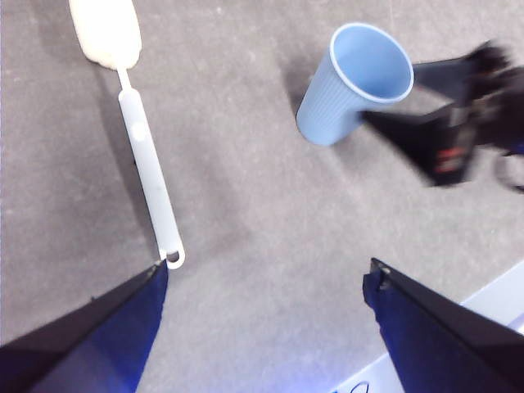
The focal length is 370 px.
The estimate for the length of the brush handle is seventeen centimetres.
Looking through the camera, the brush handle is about thirty-three centimetres away.
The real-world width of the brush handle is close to two centimetres.
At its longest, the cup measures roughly twelve centimetres.
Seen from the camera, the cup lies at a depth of thirty-eight centimetres.
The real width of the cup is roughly seven centimetres.
